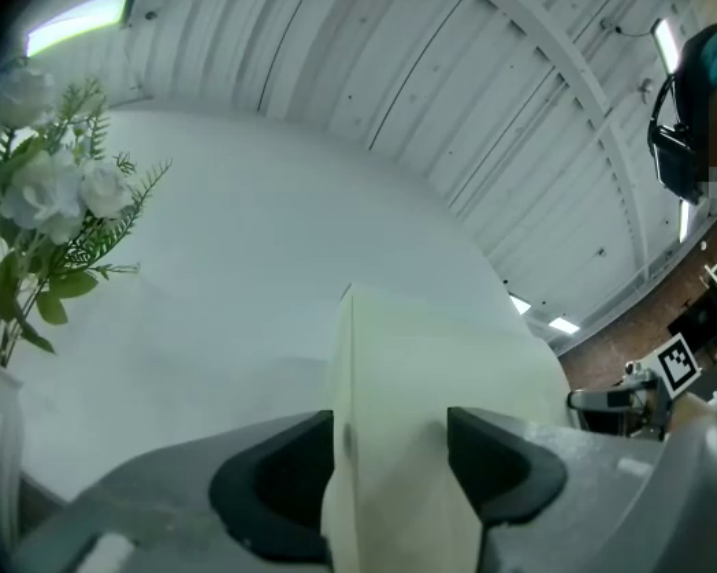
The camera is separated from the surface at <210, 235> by 277 mm.
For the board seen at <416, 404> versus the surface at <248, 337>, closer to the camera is the board seen at <416, 404>.
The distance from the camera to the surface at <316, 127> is 1117 mm.
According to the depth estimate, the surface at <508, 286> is 2147 mm from the camera.
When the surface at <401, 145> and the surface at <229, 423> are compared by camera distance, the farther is the surface at <401, 145>.
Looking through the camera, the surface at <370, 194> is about 619 mm away.
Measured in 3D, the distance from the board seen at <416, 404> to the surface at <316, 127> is 1483 mm.
